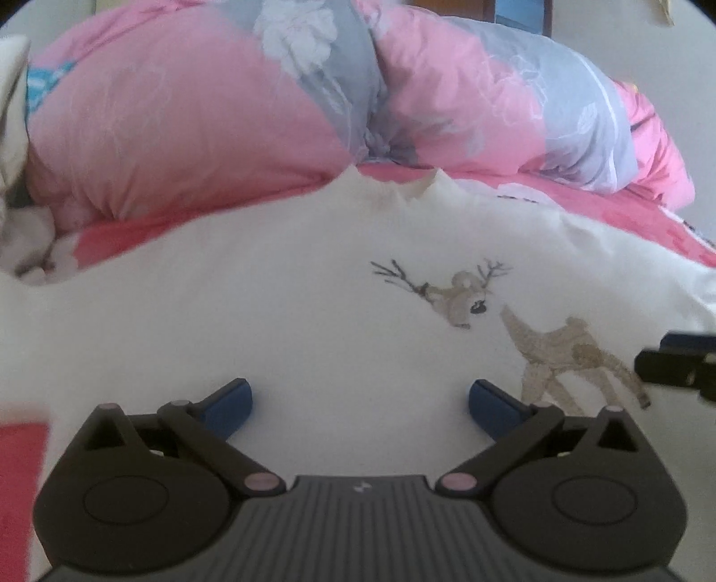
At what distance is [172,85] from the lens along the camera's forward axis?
0.233 m

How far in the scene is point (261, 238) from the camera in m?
0.259

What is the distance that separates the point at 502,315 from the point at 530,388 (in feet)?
0.187

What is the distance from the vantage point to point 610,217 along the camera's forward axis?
39.3 centimetres

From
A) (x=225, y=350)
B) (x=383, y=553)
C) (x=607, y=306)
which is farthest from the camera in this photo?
(x=607, y=306)

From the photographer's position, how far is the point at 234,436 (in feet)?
0.409

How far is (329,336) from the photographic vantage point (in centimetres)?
17.5

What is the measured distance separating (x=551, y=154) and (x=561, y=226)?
0.696ft

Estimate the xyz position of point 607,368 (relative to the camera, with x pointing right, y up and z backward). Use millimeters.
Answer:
(141, -35, -148)

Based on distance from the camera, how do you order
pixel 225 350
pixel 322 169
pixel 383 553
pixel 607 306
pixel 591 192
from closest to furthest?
pixel 383 553, pixel 225 350, pixel 607 306, pixel 322 169, pixel 591 192

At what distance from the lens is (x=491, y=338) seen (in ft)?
0.569

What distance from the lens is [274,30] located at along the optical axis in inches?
10.27

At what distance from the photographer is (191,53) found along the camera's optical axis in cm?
23.2

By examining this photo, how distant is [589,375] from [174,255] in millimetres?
302

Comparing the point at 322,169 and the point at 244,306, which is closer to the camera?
the point at 244,306

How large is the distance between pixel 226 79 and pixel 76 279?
9.37 inches

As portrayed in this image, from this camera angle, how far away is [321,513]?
5.2 cm

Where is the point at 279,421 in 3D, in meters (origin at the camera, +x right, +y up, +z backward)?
(-0.033, -0.049, -0.133)

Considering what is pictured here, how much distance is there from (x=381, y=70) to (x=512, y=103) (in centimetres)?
17.3

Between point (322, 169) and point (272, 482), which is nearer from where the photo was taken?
point (272, 482)

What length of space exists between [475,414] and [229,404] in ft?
0.329

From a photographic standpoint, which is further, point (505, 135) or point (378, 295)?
point (505, 135)

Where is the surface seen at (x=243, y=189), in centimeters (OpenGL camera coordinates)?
(-12.3, 12.6, -32.7)
